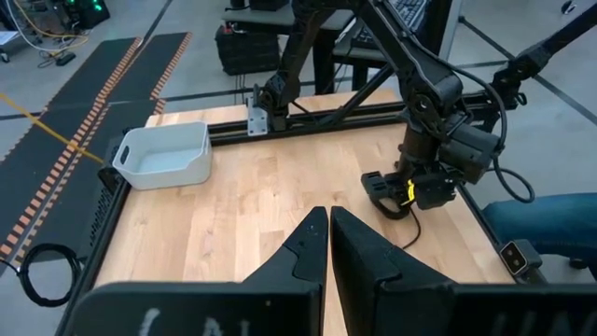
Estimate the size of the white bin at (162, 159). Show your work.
True size ≈ 20.7 cm
Opposite edges: (112, 162), (211, 151)
Size in pixels = √((211 - 112)² + (162 - 151)²) = 100 px
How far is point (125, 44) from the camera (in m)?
3.392
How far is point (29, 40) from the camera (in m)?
3.426
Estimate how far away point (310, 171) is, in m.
0.699
